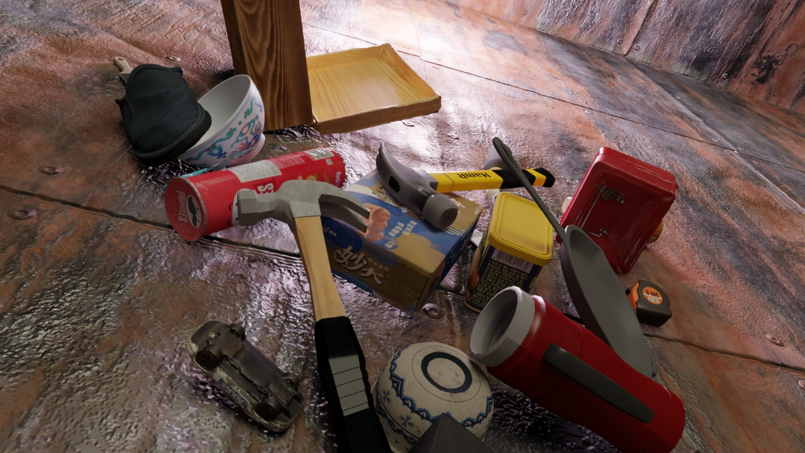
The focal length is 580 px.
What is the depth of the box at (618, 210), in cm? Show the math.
Edge pixels: (671, 173), (609, 263)
Real size across the view ≈ 16.6 cm
Size in pixels = √((671 − 609)² + (263 − 173)²) = 109 px
Depth = focal length × real size / size in pixels = 580 × 16.6 / 109 = 88.3 cm
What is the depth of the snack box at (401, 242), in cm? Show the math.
Edge pixels: (322, 217), (440, 282)
Real size across the view ≈ 17.1 cm
Size in pixels = √((440 − 322)² + (282 − 217)²) = 135 px
Depth = focal length × real size / size in pixels = 580 × 17.1 / 135 = 73.5 cm
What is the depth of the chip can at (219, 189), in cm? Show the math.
Edge pixels: (165, 212), (345, 174)
Real size across the view ≈ 22.8 cm
Size in pixels = √((345 − 165)² + (212 − 174)²) = 184 px
Depth = focal length × real size / size in pixels = 580 × 22.8 / 184 = 71.9 cm
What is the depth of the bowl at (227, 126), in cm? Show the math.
Edge pixels: (228, 78), (228, 167)
Real size across the view ≈ 12.0 cm
Size in pixels = 167 − 78 = 89 px
Depth = focal length × real size / size in pixels = 580 × 12.0 / 89 = 78.2 cm
